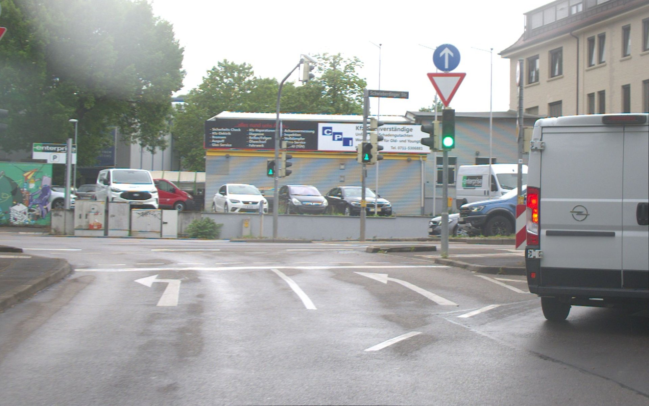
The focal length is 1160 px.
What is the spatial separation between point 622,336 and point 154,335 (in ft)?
14.8

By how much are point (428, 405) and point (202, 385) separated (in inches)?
64.7

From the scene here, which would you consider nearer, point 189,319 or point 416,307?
point 189,319

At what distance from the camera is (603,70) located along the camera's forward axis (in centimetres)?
6421

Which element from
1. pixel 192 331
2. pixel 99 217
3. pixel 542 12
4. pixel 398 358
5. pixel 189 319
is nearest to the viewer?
pixel 398 358

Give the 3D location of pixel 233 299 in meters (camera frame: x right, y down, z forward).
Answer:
(-1.09, 1.23, 14.25)

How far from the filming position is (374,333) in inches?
433

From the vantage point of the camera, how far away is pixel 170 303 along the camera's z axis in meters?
13.3

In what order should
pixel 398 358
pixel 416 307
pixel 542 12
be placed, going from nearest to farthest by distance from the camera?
pixel 398 358 → pixel 416 307 → pixel 542 12

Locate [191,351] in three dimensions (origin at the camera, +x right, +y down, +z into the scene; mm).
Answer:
(-1098, 1271, 9700)

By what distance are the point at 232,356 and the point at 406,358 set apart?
57.7 inches

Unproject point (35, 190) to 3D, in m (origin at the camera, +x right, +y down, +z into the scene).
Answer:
(-12.11, -0.33, 48.85)

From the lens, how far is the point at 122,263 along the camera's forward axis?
20305mm

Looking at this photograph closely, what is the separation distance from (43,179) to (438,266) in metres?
31.8

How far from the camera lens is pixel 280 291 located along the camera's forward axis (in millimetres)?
15147

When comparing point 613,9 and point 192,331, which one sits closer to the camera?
point 192,331

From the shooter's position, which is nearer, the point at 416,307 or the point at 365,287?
the point at 416,307

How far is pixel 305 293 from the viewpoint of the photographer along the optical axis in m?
15.0

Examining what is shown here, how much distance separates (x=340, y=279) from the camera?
17.2 m

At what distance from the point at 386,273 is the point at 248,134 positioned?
4630 centimetres

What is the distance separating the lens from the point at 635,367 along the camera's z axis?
9.53 m

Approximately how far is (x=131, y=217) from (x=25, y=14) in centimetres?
2334

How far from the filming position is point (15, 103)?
79.3 meters
